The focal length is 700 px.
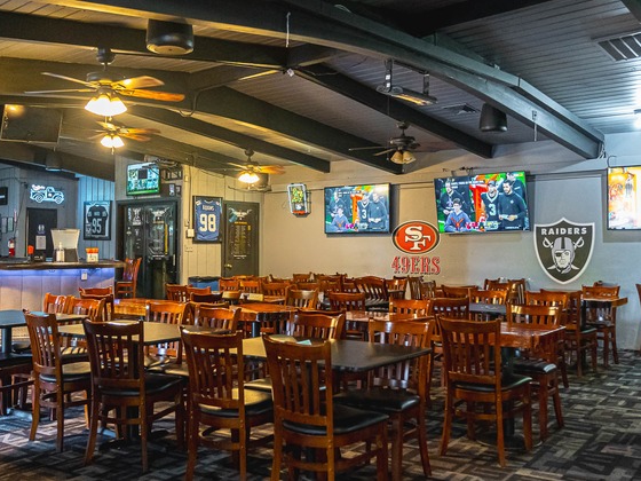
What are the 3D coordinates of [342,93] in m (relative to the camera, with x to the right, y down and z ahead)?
(0.27, -1.79, 8.49)

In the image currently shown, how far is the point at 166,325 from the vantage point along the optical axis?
5617 mm

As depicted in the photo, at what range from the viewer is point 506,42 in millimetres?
6926

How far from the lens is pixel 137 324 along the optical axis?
4.42 m

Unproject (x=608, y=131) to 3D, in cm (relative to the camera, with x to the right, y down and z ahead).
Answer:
(426, -162, 1045)

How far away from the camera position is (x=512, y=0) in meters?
5.95

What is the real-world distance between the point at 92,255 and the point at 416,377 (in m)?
7.91

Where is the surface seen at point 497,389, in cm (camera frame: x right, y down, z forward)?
(117, 99, 468)

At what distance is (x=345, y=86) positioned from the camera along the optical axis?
8.48 meters

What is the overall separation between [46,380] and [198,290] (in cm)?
318

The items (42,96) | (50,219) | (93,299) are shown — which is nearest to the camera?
(93,299)

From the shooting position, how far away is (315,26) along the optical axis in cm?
594

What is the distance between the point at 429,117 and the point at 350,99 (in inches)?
55.9

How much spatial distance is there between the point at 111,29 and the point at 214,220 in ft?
24.5

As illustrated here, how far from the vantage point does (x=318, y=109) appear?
406 inches

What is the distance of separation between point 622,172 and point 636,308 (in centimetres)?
199

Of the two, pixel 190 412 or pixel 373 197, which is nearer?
pixel 190 412

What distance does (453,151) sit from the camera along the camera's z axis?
1199 centimetres

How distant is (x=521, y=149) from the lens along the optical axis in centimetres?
1132

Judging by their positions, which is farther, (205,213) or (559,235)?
(205,213)

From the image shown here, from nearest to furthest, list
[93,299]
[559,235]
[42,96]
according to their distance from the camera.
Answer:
1. [93,299]
2. [42,96]
3. [559,235]

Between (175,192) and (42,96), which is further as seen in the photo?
(175,192)

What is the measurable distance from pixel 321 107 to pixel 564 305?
178 inches
